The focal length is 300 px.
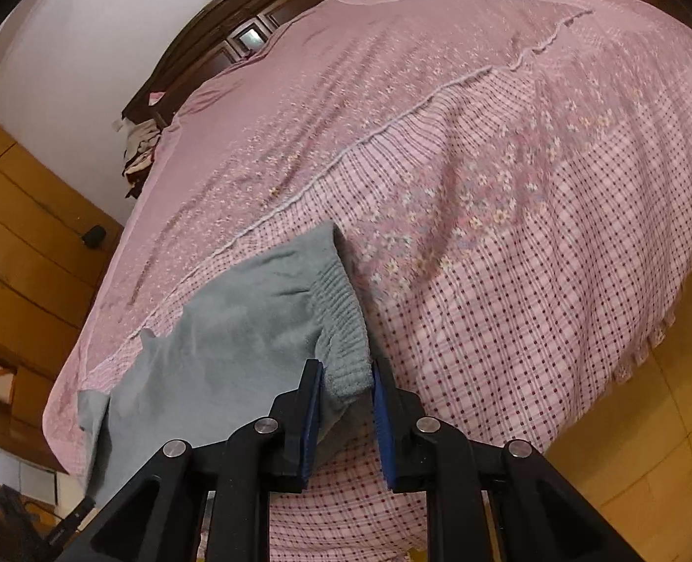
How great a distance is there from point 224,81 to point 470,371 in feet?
5.917

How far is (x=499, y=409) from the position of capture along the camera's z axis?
0.142 m

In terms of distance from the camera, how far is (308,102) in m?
0.383

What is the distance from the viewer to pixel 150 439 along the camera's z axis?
22.7 cm

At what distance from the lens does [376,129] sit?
259mm

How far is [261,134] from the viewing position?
0.410 metres

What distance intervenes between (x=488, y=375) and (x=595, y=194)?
0.132 m

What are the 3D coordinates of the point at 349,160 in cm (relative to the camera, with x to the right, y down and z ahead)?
(0.3, -10.9, 25.8)

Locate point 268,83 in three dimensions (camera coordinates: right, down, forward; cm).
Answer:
(-21.1, -54.2, 68.3)

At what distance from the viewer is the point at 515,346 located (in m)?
0.151

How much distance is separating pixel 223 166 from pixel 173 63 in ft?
6.544

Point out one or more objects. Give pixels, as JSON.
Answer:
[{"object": "ribbed elastic waistband", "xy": [344, 333]}]

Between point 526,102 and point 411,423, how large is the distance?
25.1 cm

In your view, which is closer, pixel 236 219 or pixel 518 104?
pixel 518 104

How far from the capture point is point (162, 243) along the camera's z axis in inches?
17.37

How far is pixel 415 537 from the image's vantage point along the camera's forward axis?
0.129m

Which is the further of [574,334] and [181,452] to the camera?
[574,334]

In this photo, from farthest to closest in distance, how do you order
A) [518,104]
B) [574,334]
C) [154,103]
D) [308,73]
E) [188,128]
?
1. [154,103]
2. [188,128]
3. [308,73]
4. [518,104]
5. [574,334]
